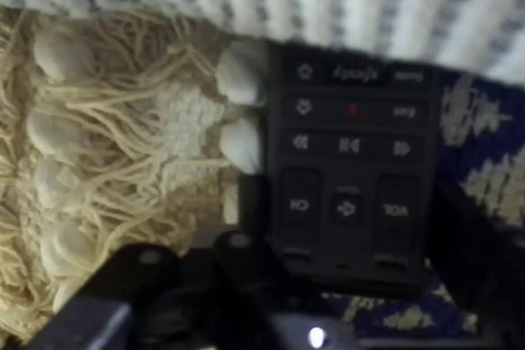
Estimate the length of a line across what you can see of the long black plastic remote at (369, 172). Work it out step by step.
Real span: about 4.3 cm
Endpoints: (267, 163), (433, 178)
Span in pixels = sqrt((433 - 267)^2 + (178 - 163)^2) = 167 px
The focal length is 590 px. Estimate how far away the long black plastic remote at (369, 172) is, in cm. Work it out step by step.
Depth = focal length * real span / span in pixels = 590 * 4.3 / 167 = 15.2 cm
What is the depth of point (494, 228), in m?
0.13
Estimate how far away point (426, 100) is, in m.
0.15
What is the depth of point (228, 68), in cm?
15.7
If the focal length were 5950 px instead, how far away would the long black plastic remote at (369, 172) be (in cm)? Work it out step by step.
Depth = focal length * real span / span in pixels = 5950 * 4.3 / 167 = 153.2 cm
